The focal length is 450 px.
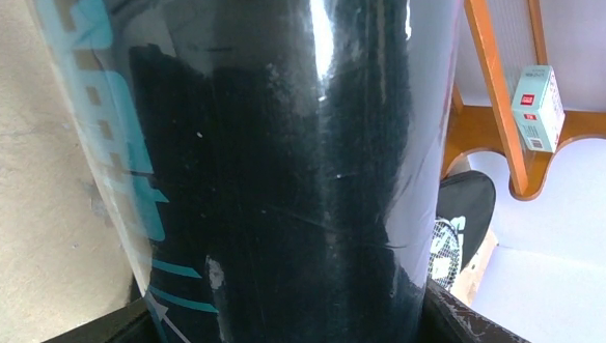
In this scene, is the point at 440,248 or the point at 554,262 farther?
the point at 554,262

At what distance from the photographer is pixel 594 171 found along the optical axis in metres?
0.680

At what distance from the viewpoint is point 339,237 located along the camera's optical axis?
0.074 meters

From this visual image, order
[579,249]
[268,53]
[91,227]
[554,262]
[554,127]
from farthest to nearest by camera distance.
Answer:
[554,262]
[579,249]
[554,127]
[91,227]
[268,53]

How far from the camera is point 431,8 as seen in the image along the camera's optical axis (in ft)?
0.215

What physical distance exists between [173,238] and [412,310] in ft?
0.180

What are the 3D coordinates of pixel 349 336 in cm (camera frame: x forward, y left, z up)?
(8.4, -0.9, -3.2)

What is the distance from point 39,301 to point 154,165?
292 mm

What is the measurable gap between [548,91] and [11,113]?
1.586ft

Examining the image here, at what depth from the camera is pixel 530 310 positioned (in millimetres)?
923

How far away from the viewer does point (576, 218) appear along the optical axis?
2.650 feet

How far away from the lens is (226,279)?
2.98 inches

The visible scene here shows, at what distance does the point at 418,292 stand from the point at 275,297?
3.7 cm

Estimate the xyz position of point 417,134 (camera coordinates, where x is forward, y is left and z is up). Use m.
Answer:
(0.075, -0.019, 0.006)

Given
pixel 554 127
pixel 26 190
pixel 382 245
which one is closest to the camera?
pixel 382 245

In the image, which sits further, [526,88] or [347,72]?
[526,88]

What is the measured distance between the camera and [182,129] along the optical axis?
0.064 m

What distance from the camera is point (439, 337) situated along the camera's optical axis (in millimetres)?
102

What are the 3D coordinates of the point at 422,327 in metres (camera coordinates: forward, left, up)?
(0.113, -0.032, -0.041)

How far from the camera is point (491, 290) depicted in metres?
0.992

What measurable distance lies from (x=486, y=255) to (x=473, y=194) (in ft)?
1.019

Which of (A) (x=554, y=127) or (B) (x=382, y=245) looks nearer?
(B) (x=382, y=245)

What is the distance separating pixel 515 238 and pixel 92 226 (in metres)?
0.929
